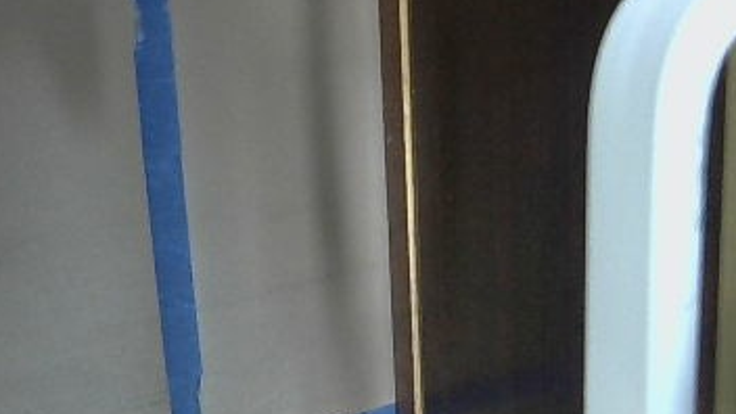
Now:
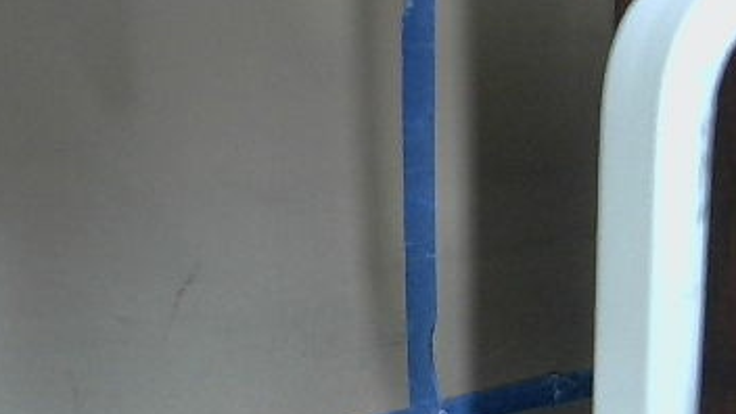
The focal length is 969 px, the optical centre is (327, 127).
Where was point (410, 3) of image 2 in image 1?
[142, 36]
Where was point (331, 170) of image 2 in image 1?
[63, 224]
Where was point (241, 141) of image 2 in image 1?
out of view
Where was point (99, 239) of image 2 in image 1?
out of view
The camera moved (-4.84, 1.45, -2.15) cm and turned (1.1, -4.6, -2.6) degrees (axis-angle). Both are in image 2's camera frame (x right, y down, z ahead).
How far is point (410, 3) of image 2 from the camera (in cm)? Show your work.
Match in image 1: (142, 36)
Lens distortion: small
Corrected for the turn = (142, 36) rotated by (-1.1, 4.6, 2.6) degrees = (226, 49)
Parallax in x = 226 − 410 = -184 px
Pixels from centre = 226 − 327 = -101 px
Depth = (focal length × move right − pixels from centre × move ahead) ÷ parallax = (969 × (-4.84) − (-101) × (-2.15)) ÷ (-184) = (-4689.96 − 217.15) ÷ (-184) = -4907.11 ÷ (-184) = 26.7 cm
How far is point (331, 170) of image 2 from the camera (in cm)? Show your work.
Match in image 1: (63, 224)
Lens distortion: small
Corrected for the turn = (63, 224) rotated by (-1.1, 4.6, 2.6) degrees = (140, 231)
Parallax in x = 140 − 331 = -191 px
Pixels from centre = 140 − 327 = -187 px
Depth = (focal length × move right − pixels from centre × move ahead) ÷ parallax = (969 × (-4.84) − (-187) × (-2.15)) ÷ (-191) = (-4689.96 − 402.05) ÷ (-191) = -5092.01 ÷ (-191) = 26.7 cm
